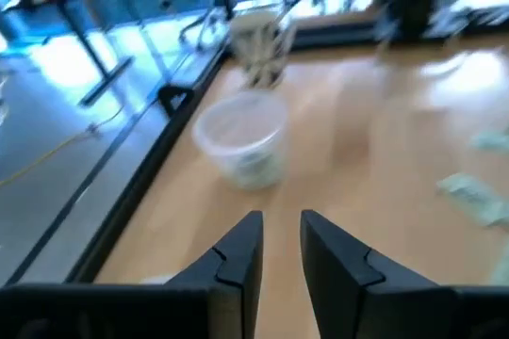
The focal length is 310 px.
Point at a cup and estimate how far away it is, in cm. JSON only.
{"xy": [262, 28], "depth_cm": 45.2}
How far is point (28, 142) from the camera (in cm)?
239.7
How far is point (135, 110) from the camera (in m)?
2.353
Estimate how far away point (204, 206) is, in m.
0.377
